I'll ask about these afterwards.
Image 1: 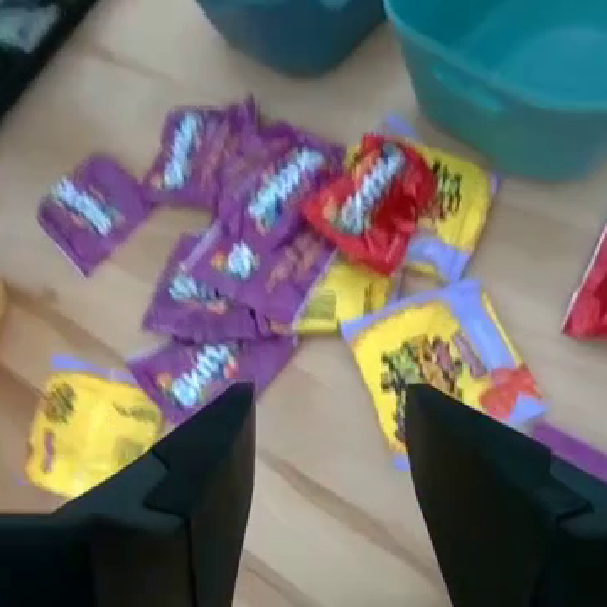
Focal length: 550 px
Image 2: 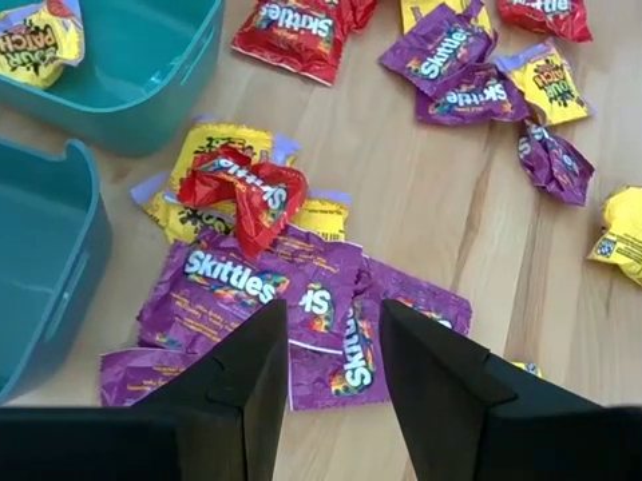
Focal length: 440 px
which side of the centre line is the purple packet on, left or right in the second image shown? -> right
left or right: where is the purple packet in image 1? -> left
